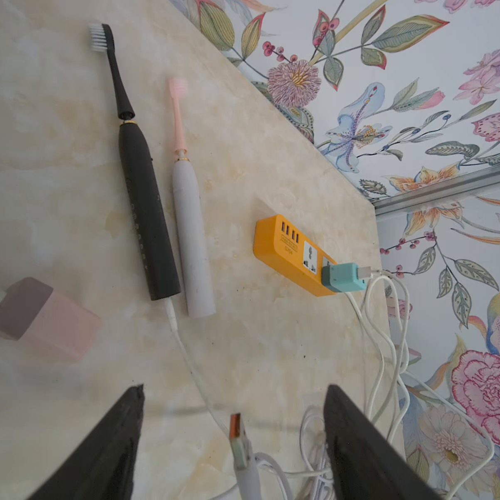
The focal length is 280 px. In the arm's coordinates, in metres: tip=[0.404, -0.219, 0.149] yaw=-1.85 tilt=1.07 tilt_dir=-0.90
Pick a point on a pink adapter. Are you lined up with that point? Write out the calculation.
Pink adapter: pixel (42, 317)
Spot straight below the gripper: (84, 374)
Offset right in the picture: about -0.039 m
Offset up in the picture: about 0.029 m
Picture right, in the arm's axes = (cos(yaw), sin(yaw)) = (cos(-1.85), sin(-1.85)) = (-0.276, -0.961)
Picture up, in the arm's axes = (-sin(yaw), cos(yaw)) = (0.961, -0.276)
Move = offset right * picture right + offset up * picture up = -0.039 * (-0.276, -0.961) + 0.029 * (0.961, -0.276) = (0.039, 0.029) m
Target = tip + move = (0.404, -0.219) + (0.039, 0.029) = (0.443, -0.190) m
Distance to move = sqrt(0.039^2 + 0.029^2) = 0.049 m
Lined up (within 0.02 m)? 0.049 >= 0.02, so no
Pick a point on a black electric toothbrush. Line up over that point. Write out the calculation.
Black electric toothbrush: pixel (141, 207)
Spot straight below the gripper: (84, 374)
Offset right in the picture: about 0.017 m
Offset up in the picture: about 0.112 m
Picture right, in the arm's axes = (cos(yaw), sin(yaw)) = (cos(-1.85), sin(-1.85)) = (-0.276, -0.961)
Picture up, in the arm's axes = (-sin(yaw), cos(yaw)) = (0.961, -0.276)
Move = offset right * picture right + offset up * picture up = 0.017 * (-0.276, -0.961) + 0.112 * (0.961, -0.276) = (0.103, -0.047) m
Target = tip + move = (0.404, -0.219) + (0.103, -0.047) = (0.507, -0.266) m
Distance to move = sqrt(0.103^2 + (-0.047)^2) = 0.113 m
Lined up before the move (within 0.02 m)? 0.113 >= 0.02, so no
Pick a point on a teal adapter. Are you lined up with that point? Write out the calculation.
Teal adapter: pixel (343, 277)
Spot straight below the gripper: (84, 374)
Offset right in the picture: about 0.273 m
Offset up in the picture: about 0.094 m
Picture right, in the arm's axes = (cos(yaw), sin(yaw)) = (cos(-1.85), sin(-1.85)) = (-0.276, -0.961)
Picture up, in the arm's axes = (-sin(yaw), cos(yaw)) = (0.961, -0.276)
Move = offset right * picture right + offset up * picture up = 0.273 * (-0.276, -0.961) + 0.094 * (0.961, -0.276) = (0.015, -0.288) m
Target = tip + move = (0.404, -0.219) + (0.015, -0.288) = (0.419, -0.507) m
Distance to move = sqrt(0.015^2 + (-0.288)^2) = 0.288 m
Lined up (within 0.02 m)? 0.288 >= 0.02, so no
